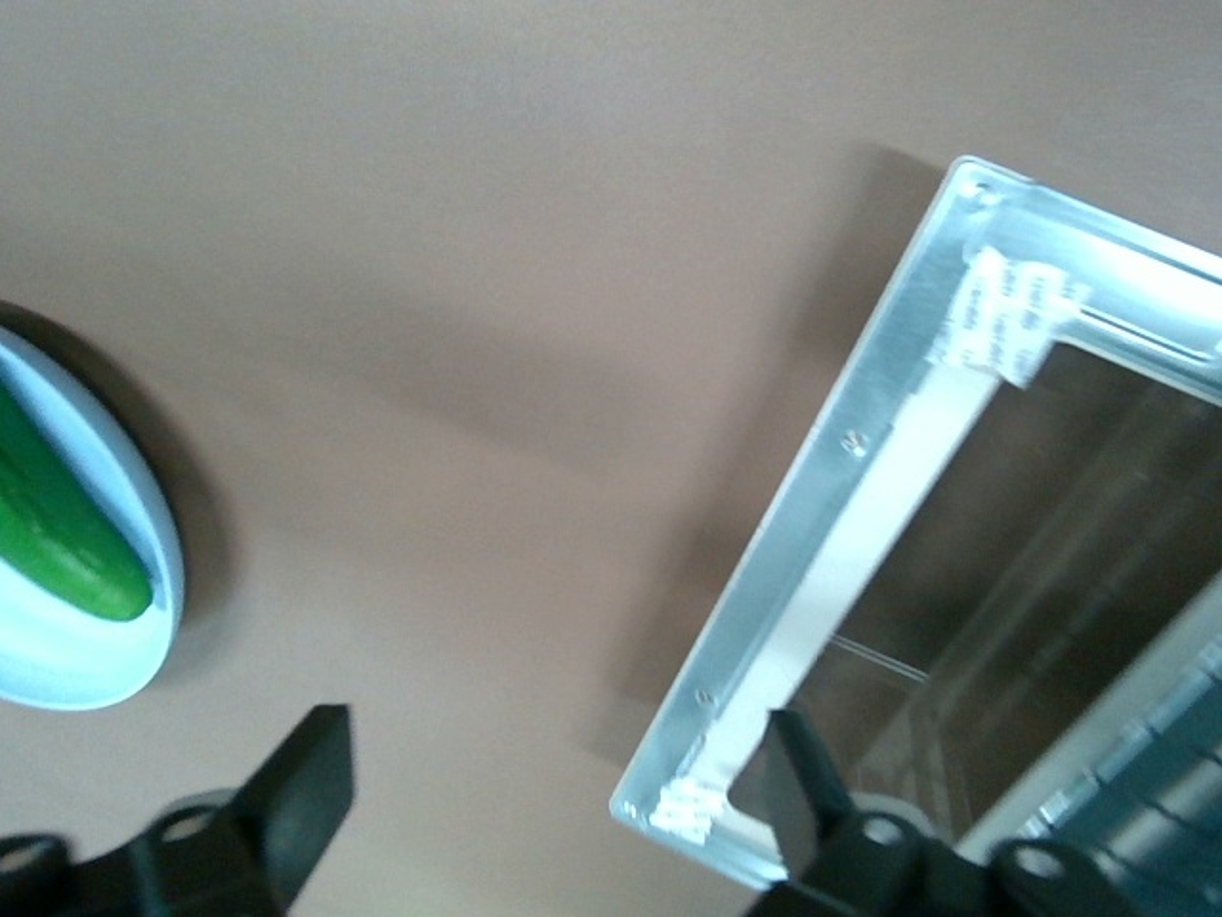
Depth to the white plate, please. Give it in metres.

Maybe 0.396 m.

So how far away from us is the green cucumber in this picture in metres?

It's 0.328 m away.

